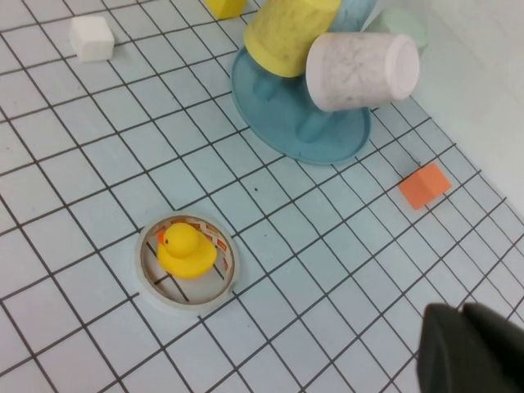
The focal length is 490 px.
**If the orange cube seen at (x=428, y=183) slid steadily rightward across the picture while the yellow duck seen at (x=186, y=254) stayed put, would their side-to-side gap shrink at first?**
no

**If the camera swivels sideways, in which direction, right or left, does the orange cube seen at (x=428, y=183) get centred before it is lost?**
right

